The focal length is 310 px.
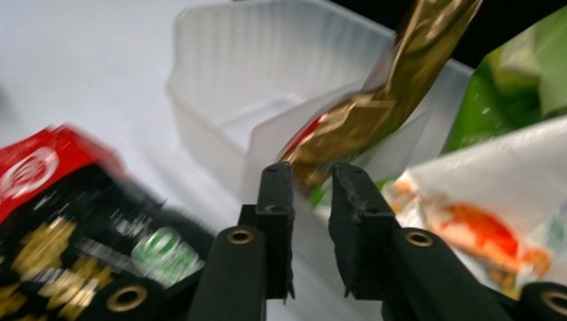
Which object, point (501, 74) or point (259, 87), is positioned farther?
point (259, 87)

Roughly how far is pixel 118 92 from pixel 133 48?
89 millimetres

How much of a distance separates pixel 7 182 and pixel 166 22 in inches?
12.11

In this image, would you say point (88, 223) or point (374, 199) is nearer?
point (374, 199)

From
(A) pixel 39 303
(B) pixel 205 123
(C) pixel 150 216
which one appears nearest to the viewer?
(A) pixel 39 303

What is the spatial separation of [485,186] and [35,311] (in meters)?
0.18

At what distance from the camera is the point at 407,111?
14.5 cm

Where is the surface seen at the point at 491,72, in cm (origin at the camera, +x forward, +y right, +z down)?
(14.3, 9.5, -4.0)

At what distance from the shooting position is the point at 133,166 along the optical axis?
0.694 feet

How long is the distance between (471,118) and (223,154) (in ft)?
0.45

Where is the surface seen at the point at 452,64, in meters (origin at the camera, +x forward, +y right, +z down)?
(0.199, 0.107, -0.061)

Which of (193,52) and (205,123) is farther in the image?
(193,52)

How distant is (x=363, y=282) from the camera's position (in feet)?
0.25

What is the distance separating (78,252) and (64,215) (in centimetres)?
2.1

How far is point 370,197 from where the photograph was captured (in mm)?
80

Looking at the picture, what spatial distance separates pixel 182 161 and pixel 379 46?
0.554 feet

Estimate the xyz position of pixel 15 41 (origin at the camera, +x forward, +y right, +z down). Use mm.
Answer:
(301, -261, -116)

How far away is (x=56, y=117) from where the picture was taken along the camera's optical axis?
0.763ft

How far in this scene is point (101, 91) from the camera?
266 mm

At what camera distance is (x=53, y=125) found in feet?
0.74

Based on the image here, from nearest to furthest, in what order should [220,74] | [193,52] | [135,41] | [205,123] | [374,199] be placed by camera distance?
[374,199], [205,123], [193,52], [220,74], [135,41]

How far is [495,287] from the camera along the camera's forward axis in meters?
0.12

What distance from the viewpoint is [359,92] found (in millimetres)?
148
